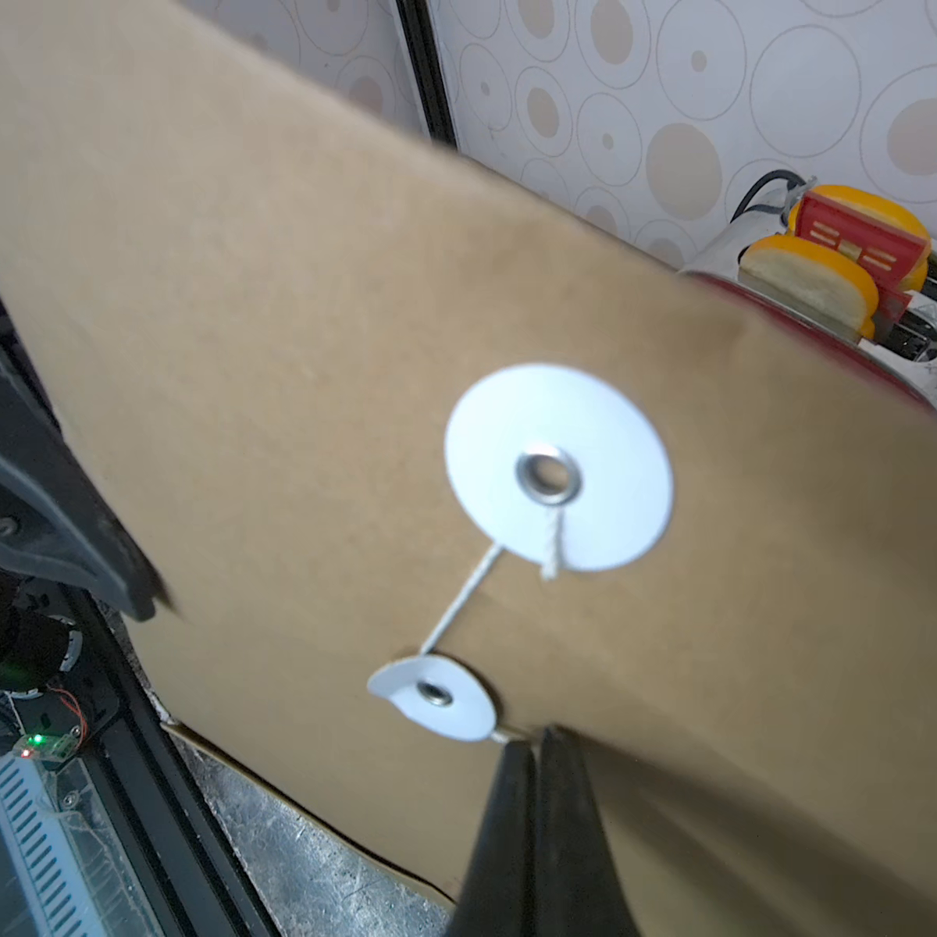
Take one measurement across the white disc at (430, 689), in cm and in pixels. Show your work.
True size ≈ 2.3 cm
Endpoints: (387, 665), (495, 725)
Apparent size = √((495 - 387)² + (725 - 665)²) = 124 px
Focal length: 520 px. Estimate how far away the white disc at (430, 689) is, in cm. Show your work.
Distance = focal length · true size / apparent size = 520 · 2.3 / 124 = 9.6 cm
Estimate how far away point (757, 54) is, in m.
0.488
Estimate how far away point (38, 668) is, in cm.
46.0
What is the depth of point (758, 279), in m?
0.395
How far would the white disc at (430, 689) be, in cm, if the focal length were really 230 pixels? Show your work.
Distance = focal length · true size / apparent size = 230 · 2.3 / 124 = 4.3 cm
